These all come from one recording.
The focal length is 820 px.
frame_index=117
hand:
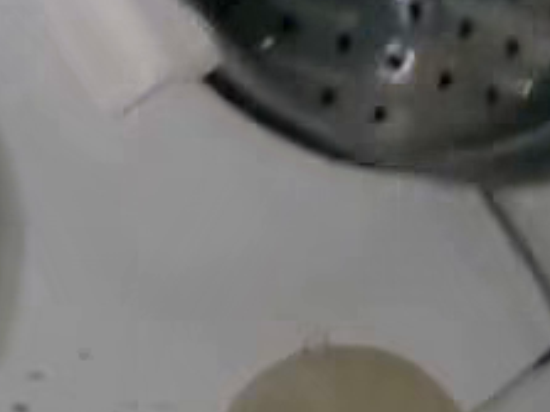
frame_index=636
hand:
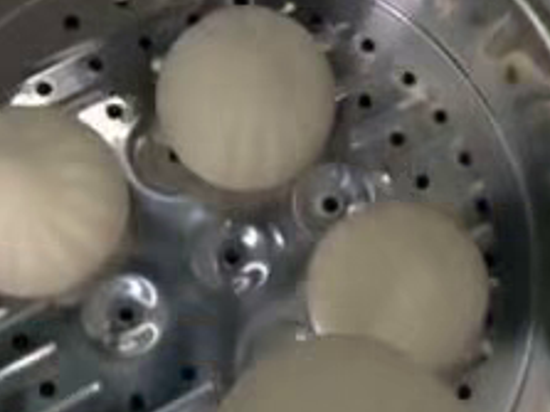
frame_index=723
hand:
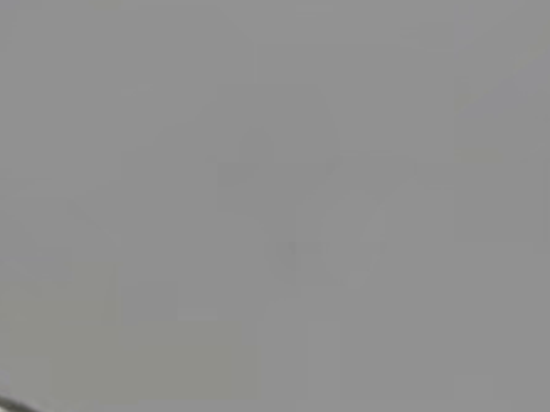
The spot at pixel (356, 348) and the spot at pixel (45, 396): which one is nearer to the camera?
The spot at pixel (356, 348).

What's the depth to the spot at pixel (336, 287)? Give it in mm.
~575 millimetres.

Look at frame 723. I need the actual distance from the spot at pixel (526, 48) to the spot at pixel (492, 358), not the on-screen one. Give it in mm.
~191 millimetres.

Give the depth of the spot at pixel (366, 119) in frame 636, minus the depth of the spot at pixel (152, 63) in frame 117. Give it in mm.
91 millimetres.

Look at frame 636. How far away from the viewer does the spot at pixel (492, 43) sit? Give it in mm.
~354 millimetres.

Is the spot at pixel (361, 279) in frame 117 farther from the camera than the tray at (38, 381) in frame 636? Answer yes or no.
Yes.

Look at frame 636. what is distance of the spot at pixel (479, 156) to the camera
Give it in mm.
~379 millimetres.

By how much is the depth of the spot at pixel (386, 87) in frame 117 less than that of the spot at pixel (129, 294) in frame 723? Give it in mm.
366 millimetres.

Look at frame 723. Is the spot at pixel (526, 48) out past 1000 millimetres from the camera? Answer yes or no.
No.

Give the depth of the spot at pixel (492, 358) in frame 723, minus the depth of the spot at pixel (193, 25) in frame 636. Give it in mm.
107 millimetres.

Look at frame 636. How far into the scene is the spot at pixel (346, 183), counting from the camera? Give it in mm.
~369 millimetres.

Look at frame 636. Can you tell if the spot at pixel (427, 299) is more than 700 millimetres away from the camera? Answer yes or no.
No.

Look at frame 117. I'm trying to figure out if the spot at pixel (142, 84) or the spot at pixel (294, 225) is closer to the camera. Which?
The spot at pixel (142, 84).

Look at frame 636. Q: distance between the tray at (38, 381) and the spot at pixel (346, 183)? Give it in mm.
~157 millimetres.

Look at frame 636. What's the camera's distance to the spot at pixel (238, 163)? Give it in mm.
~343 millimetres.

